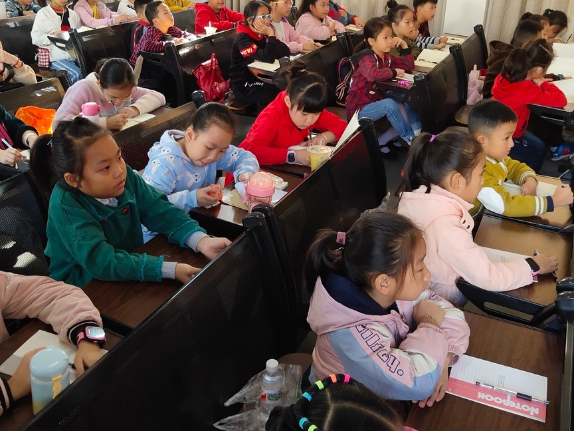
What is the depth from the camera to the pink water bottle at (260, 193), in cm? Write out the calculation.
Opposite edges: (270, 173), (248, 210)
Real span across the view ≈ 13.8 cm
Apparent span = √((270 − 248)² + (210 − 173)²) = 43 px
Focal length ≈ 690 px
Depth = focal length × real span ÷ apparent span = 690 × 13.8 ÷ 43 = 221.4 cm
